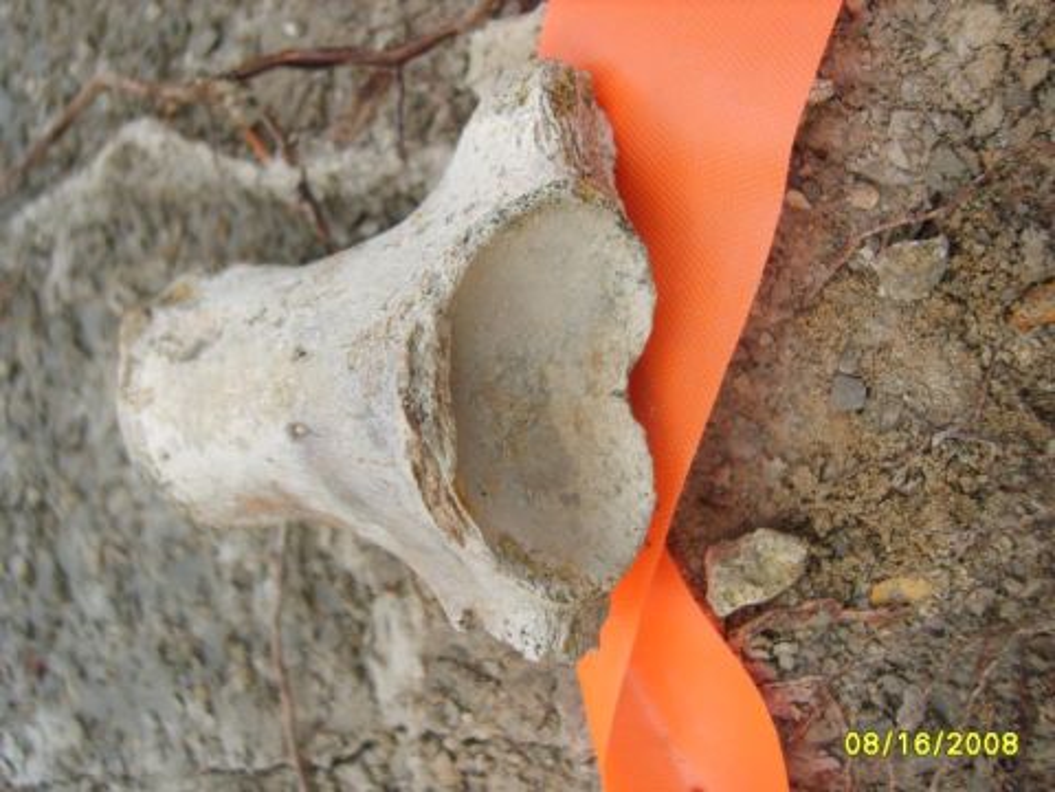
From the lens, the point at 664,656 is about 9 in away.
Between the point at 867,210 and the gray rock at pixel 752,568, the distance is 2 in.
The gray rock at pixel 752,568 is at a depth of 9 in.
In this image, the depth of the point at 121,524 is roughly 10 in.
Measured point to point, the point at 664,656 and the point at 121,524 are 4 in apart.
